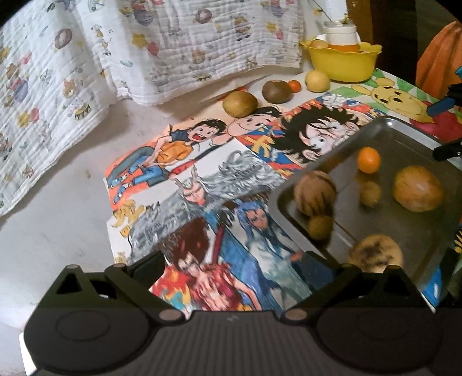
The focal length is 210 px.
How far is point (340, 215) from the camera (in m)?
0.225
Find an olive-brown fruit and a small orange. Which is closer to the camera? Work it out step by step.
Olive-brown fruit: pixel (315, 193), depth ≈ 20.8 cm
Small orange: pixel (368, 156), depth ≈ 23.2 cm
Depths: 20.8 < 23.2
Closer to the camera: olive-brown fruit
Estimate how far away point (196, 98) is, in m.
0.410
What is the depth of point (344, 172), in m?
0.261
